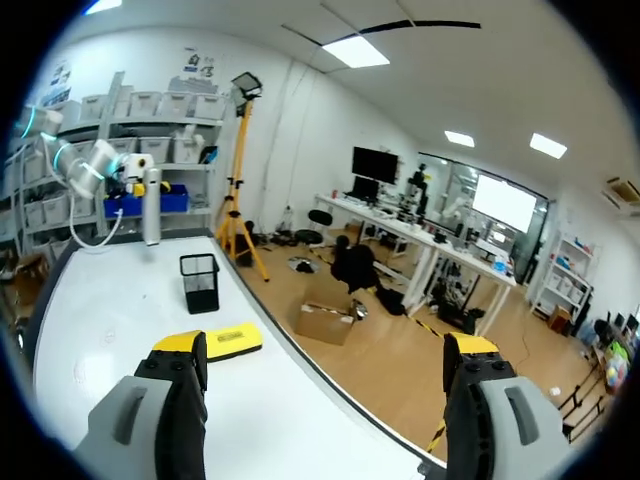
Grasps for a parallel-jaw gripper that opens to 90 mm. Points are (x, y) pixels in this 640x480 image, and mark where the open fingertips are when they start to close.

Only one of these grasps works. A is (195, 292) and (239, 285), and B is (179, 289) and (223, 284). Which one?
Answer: B

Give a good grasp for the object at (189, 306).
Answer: [[179, 281], [219, 274]]

